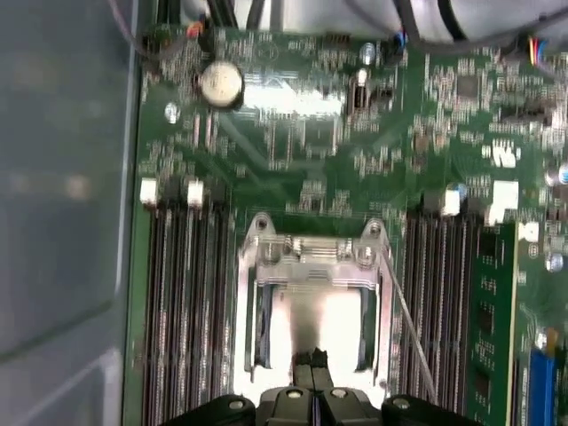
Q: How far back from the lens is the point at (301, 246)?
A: I'd say 167 mm.
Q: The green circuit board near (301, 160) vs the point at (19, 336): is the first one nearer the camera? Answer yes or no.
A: no
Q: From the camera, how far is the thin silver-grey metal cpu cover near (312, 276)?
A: Roughly 166 mm from the viewpoint.
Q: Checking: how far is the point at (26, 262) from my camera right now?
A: Estimated at 101 mm.
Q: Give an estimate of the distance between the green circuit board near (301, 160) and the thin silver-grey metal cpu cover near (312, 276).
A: Roughly 56 mm.
